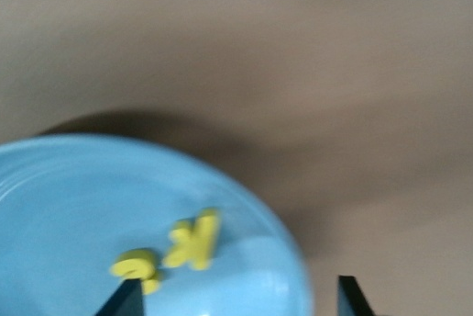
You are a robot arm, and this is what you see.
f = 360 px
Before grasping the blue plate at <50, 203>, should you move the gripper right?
no
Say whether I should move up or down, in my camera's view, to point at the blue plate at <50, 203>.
Should be up.
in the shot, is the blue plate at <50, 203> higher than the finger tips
Yes.
